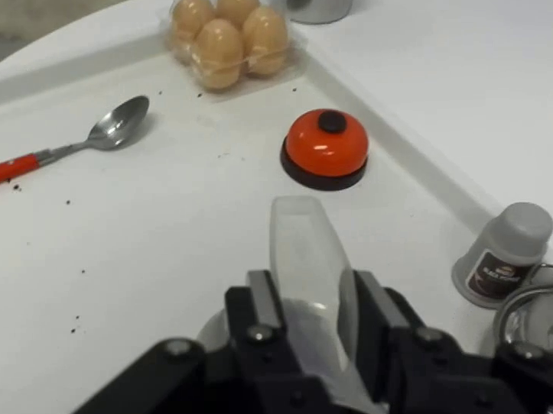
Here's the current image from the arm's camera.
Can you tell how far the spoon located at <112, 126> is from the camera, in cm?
Approximately 47.8 cm.

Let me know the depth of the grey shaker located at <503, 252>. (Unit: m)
Roughly 0.353 m from the viewpoint.

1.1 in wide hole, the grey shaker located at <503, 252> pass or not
no

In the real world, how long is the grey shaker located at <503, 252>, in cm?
It comes to about 7.7 cm.

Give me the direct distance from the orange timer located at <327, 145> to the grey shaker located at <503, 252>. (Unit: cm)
14.7 cm or so.

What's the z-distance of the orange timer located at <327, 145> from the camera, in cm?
Roughly 43.1 cm.

